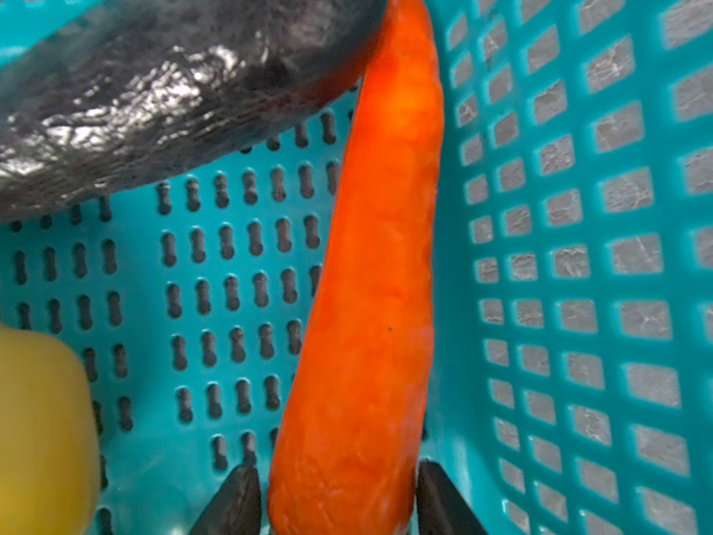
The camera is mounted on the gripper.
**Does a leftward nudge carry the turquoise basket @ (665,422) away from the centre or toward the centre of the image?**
toward the centre

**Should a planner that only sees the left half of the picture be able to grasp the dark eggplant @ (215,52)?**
yes

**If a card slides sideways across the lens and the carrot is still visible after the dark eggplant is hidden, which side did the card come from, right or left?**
left

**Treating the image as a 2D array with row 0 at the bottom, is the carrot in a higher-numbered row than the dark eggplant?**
no

